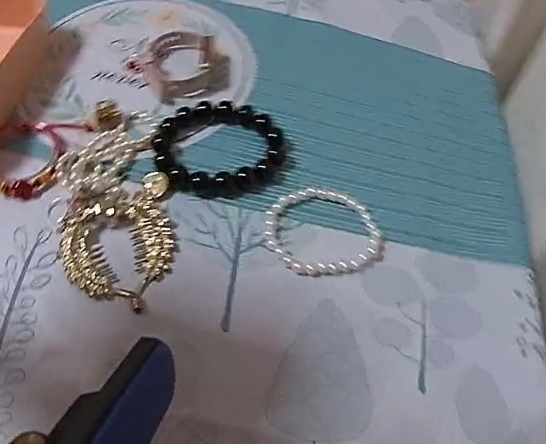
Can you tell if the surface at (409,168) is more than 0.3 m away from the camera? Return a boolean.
true
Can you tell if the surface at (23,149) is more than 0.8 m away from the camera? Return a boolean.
false
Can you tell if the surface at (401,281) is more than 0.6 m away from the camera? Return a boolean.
false
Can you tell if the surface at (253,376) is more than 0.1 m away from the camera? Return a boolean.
true
